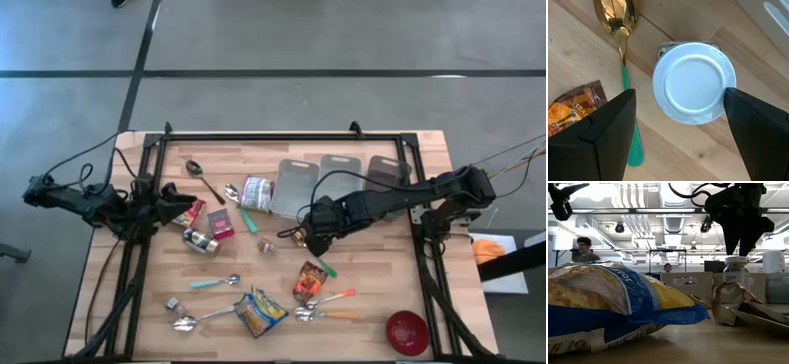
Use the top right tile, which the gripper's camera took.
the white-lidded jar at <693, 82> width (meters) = 0.045
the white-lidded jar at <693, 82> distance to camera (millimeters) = 109
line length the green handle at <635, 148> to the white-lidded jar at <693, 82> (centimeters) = 15.1
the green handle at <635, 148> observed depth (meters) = 0.227
